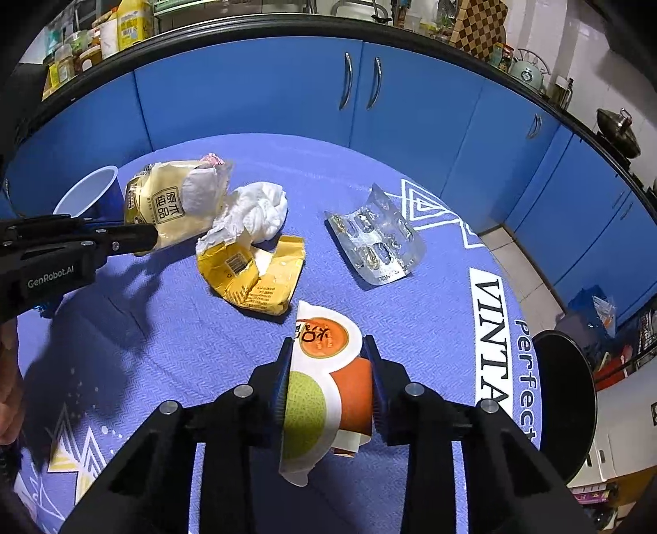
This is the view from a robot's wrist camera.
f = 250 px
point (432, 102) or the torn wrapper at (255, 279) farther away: point (432, 102)
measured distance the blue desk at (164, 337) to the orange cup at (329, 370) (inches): 4.3
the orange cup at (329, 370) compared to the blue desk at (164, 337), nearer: orange cup
